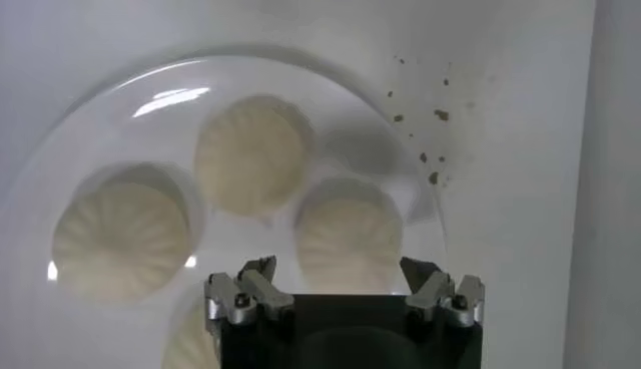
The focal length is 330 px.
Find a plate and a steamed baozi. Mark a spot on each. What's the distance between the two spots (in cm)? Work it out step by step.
Plate: at (59, 150), depth ≈ 21.5 cm
Steamed baozi: at (349, 235), depth ≈ 27.0 cm
Gap across the image ≈ 20.5 cm
Depth gap = 27.0 - 21.5 = 5.5 cm
Distance = sqrt(gap across the image^2 + depth gap^2) = sqrt(20.5^2 + 5.5^2) = 21.2 cm
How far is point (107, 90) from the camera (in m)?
0.219
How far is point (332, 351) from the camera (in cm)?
12.5
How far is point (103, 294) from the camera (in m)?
0.232
